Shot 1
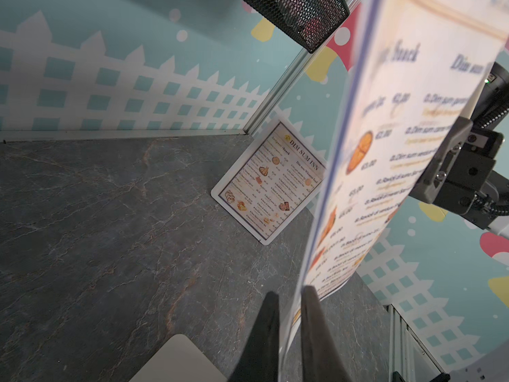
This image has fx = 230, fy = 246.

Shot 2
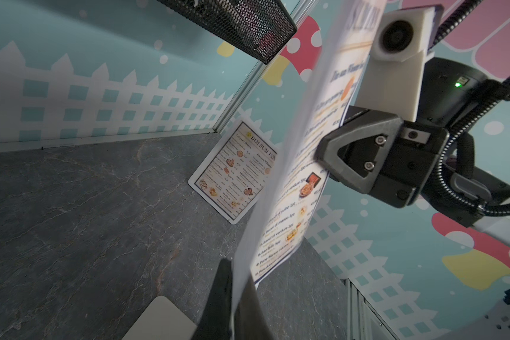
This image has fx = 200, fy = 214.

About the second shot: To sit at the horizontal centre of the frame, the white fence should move right.
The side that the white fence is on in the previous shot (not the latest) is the left.
